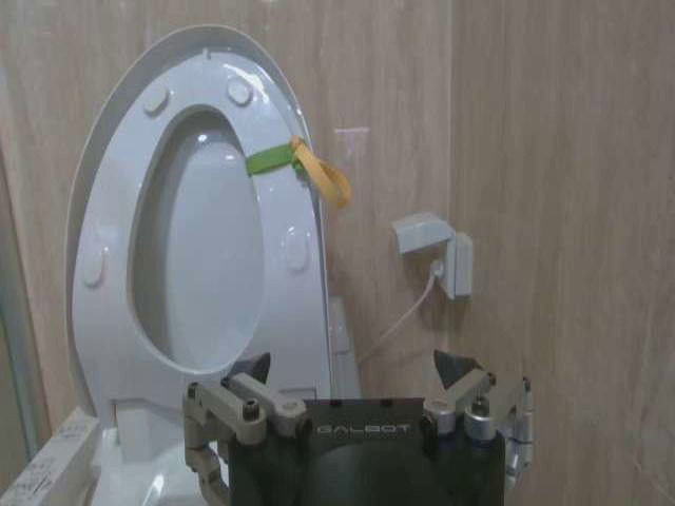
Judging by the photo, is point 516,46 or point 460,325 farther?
point 460,325

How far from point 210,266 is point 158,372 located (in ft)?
0.461

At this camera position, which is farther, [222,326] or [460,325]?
[460,325]

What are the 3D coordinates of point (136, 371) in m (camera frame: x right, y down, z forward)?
(-0.300, 0.124, 0.495)

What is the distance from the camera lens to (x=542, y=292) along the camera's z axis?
17.91 inches

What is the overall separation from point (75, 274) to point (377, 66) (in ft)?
2.154

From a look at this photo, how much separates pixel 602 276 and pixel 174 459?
1.996 feet

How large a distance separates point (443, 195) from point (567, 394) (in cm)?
48.0

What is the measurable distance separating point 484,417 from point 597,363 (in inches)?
12.77

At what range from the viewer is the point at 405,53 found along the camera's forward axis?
77.7 cm

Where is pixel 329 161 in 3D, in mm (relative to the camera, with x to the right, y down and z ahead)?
(-26, -176, 815)

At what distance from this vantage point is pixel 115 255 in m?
0.487

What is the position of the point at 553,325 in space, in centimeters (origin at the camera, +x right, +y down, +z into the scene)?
(27.5, 6.3, 43.4)

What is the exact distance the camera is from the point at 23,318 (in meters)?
0.837

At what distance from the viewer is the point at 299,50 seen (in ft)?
2.533

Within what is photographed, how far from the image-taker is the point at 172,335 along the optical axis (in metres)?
0.541

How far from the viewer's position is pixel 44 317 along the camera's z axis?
84.0 cm

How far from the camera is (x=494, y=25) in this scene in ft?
1.886

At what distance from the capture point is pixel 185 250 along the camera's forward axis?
1.803 ft

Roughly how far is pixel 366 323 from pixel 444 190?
312 mm

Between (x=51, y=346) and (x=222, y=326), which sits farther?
(x=51, y=346)
